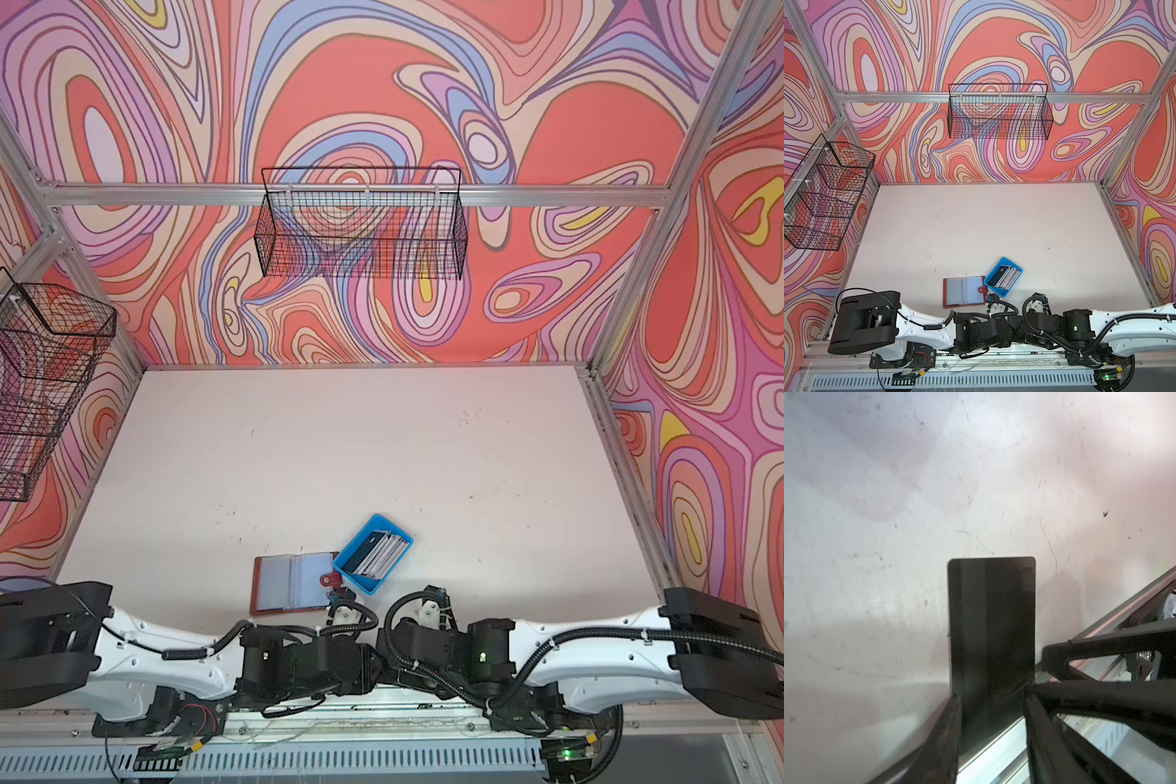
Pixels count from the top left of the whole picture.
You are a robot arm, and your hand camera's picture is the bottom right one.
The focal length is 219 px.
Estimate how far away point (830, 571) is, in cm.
6.6
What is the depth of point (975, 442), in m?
0.092
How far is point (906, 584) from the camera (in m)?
0.080
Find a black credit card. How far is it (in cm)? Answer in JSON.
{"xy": [991, 628], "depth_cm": 10.7}
